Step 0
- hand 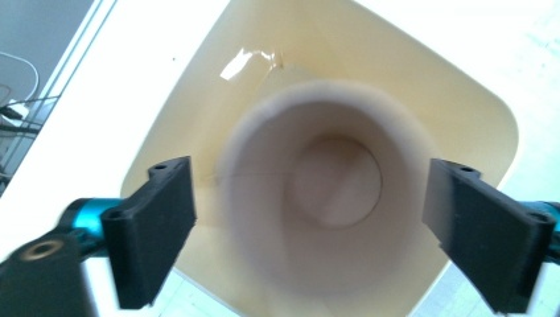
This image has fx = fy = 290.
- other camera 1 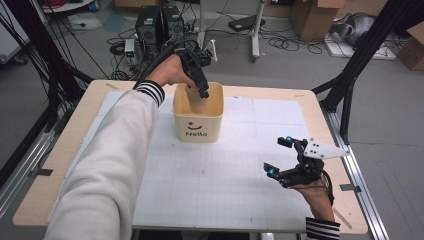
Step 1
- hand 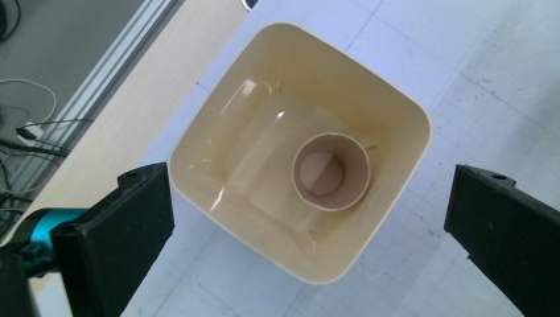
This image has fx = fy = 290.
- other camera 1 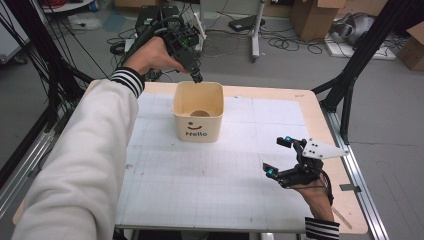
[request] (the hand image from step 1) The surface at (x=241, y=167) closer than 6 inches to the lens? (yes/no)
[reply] No.
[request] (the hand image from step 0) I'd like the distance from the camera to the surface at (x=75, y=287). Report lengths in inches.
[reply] ~2.0 inches.
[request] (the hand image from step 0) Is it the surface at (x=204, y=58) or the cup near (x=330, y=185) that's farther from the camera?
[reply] The cup near (x=330, y=185).
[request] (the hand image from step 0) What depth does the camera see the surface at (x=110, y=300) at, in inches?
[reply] ~11.5 inches.
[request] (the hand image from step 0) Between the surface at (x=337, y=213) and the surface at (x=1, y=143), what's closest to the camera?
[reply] The surface at (x=337, y=213).
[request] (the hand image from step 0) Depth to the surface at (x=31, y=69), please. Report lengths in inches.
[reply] ~37.7 inches.
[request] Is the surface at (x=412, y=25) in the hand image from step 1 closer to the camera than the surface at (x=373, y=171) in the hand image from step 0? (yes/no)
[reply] No.
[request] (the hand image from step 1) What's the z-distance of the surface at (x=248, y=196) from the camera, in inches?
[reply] ~13.8 inches.
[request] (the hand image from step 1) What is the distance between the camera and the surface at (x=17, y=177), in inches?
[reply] ~39.5 inches.
